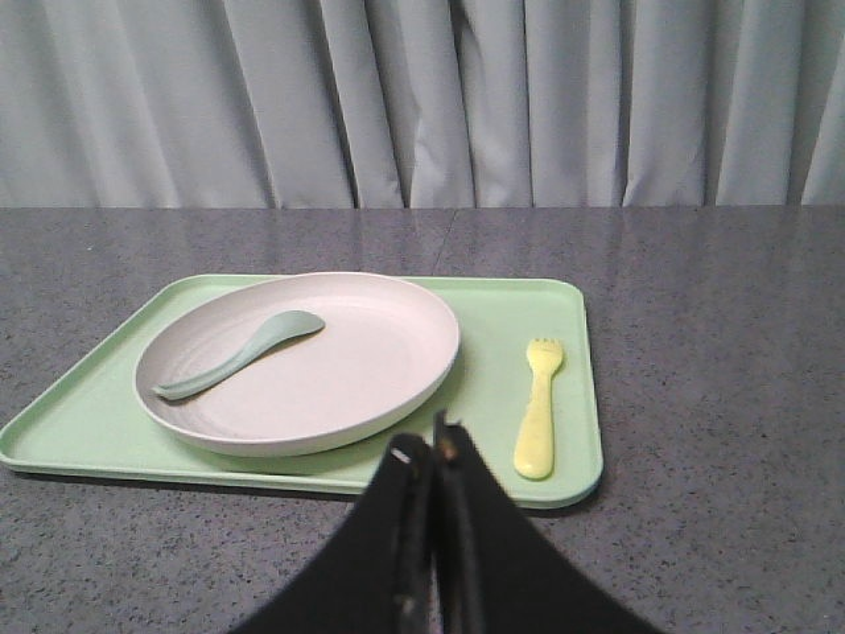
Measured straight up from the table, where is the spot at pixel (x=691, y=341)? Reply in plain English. Its height is 0 mm.
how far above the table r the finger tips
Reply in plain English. The tips are 180 mm up.
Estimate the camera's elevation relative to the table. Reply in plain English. It's 262 mm up.
